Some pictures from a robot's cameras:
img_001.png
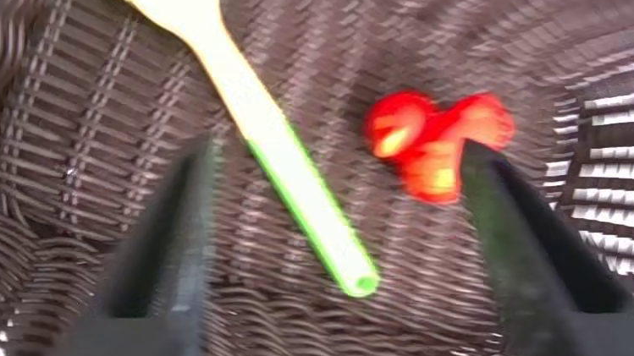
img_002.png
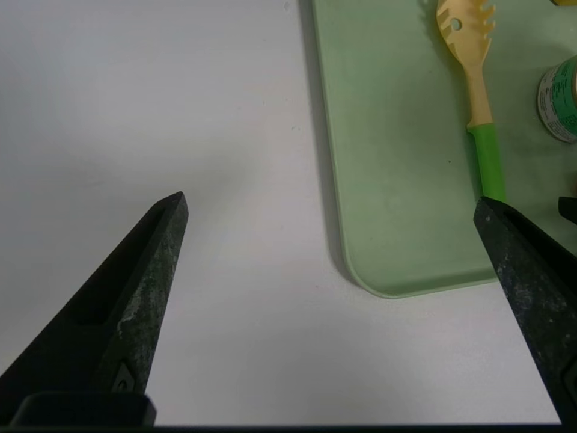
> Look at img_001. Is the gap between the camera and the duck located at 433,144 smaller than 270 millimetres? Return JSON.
{"estimate": true}
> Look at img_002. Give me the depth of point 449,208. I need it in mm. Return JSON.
{"estimate_mm": 266}
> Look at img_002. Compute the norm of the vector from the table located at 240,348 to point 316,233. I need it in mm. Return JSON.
{"estimate_mm": 87}
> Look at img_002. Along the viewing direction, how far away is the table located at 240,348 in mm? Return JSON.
{"estimate_mm": 243}
